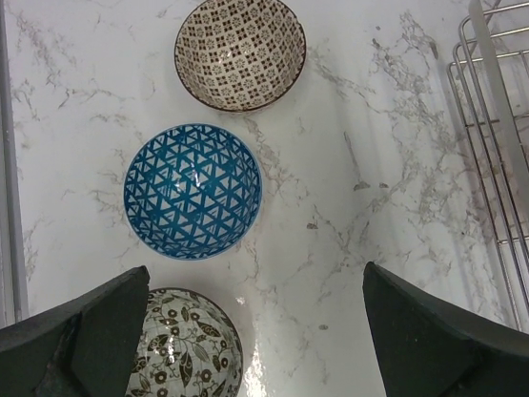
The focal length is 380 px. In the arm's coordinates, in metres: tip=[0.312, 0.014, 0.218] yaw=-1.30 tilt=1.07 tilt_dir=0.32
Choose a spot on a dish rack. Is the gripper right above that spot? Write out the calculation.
Dish rack: pixel (525, 92)
Going straight down, the gripper lands at: (279, 287)
Gap right in the picture ≈ 0.246 m
Gap up in the picture ≈ 0.187 m
Picture right, in the arm's axes = (cos(yaw), sin(yaw)) = (cos(-1.30), sin(-1.30)) = (0.267, -0.964)
Picture up, in the arm's axes = (-sin(yaw), cos(yaw)) = (0.964, 0.267)
Move = gap right × picture right + gap up × picture up = 0.246 × (0.267, -0.964) + 0.187 × (0.964, 0.267) = (0.246, -0.187) m
Goal = tip + move = (0.312, 0.014) + (0.246, -0.187) = (0.558, -0.173) m
Distance to move = √(0.246² + (-0.187)²) = 0.309 m
Lined up (within 0.02 m)? 0.309 ≥ 0.02, so no
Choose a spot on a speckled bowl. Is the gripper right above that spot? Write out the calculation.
Speckled bowl: pixel (187, 373)
Going straight down, the gripper lands at: (279, 287)
Gap right in the picture ≈ -0.084 m
Gap up in the picture ≈ -0.075 m
Picture right, in the arm's axes = (cos(yaw), sin(yaw)) = (cos(-1.30), sin(-1.30)) = (0.267, -0.964)
Picture up, in the arm's axes = (-sin(yaw), cos(yaw)) = (0.964, 0.267)
Move = gap right × picture right + gap up × picture up = -0.084 × (0.267, -0.964) + (-0.075) × (0.964, 0.267) = (-0.095, 0.061) m
Goal = tip + move = (0.312, 0.014) + (-0.095, 0.061) = (0.217, 0.075) m
Distance to move = √((-0.095)² + 0.061²) = 0.113 m
Lined up (within 0.02 m)? 0.113 ≥ 0.02, so no
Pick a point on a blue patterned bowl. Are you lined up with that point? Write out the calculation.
Blue patterned bowl: pixel (193, 184)
Going straight down, the gripper lands at: (279, 287)
Gap right in the picture ≈ -0.081 m
Gap up in the picture ≈ 0.099 m
Picture right, in the arm's axes = (cos(yaw), sin(yaw)) = (cos(-1.30), sin(-1.30)) = (0.267, -0.964)
Picture up, in the arm's axes = (-sin(yaw), cos(yaw)) = (0.964, 0.267)
Move = gap right × picture right + gap up × picture up = -0.081 × (0.267, -0.964) + 0.099 × (0.964, 0.267) = (0.074, 0.105) m
Goal = tip + move = (0.312, 0.014) + (0.074, 0.105) = (0.386, 0.119) m
Distance to move = √(0.074² + 0.105²) = 0.128 m
Lined up (within 0.02 m)? 0.128 ≥ 0.02, so no
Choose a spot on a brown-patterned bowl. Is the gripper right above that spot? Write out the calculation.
Brown-patterned bowl: pixel (239, 44)
Going straight down, the gripper lands at: (279, 287)
Gap right in the picture ≈ -0.035 m
Gap up in the picture ≈ 0.242 m
Picture right, in the arm's axes = (cos(yaw), sin(yaw)) = (cos(-1.30), sin(-1.30)) = (0.267, -0.964)
Picture up, in the arm's axes = (-sin(yaw), cos(yaw)) = (0.964, 0.267)
Move = gap right × picture right + gap up × picture up = -0.035 × (0.267, -0.964) + 0.242 × (0.964, 0.267) = (0.224, 0.098) m
Goal = tip + move = (0.312, 0.014) + (0.224, 0.098) = (0.536, 0.112) m
Distance to move = √(0.224² + 0.098²) = 0.244 m
Lined up (within 0.02 m)? 0.244 ≥ 0.02, so no
